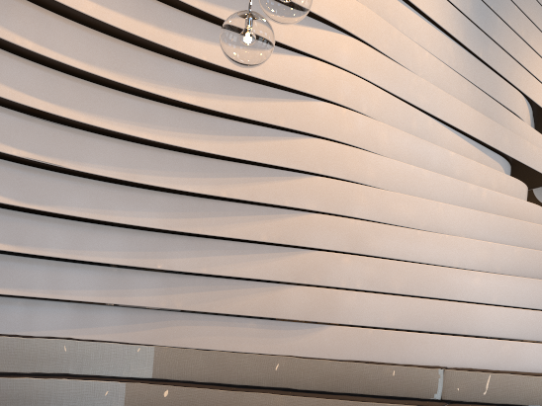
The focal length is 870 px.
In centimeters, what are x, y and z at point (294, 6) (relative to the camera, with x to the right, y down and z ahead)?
(7, -59, 276)

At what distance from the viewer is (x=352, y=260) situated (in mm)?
4347

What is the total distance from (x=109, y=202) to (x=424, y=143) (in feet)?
6.21

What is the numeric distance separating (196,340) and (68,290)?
2.09ft

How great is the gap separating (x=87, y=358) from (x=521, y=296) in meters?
2.36

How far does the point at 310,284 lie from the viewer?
427 cm

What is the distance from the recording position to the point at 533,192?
9.53 m

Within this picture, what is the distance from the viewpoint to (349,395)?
424 cm

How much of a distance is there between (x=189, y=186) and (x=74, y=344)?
898 millimetres

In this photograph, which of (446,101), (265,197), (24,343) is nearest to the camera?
(24,343)

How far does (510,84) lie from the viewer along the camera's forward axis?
6283 millimetres

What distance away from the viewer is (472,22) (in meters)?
5.68

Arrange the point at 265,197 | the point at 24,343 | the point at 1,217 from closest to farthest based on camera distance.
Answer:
the point at 1,217
the point at 24,343
the point at 265,197

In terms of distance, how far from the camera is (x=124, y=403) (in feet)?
13.3

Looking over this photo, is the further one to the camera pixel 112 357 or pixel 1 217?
pixel 112 357

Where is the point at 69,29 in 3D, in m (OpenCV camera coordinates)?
(-0.76, -0.65, 3.54)

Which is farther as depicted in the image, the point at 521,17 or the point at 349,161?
the point at 521,17

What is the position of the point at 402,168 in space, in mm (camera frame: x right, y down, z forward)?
(700, -184, 4690)

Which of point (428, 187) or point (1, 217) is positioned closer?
point (1, 217)

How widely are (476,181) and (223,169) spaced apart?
195 cm

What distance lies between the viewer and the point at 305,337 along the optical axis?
4.26 metres

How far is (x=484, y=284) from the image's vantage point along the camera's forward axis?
4.66m

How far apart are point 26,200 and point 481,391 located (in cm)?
235
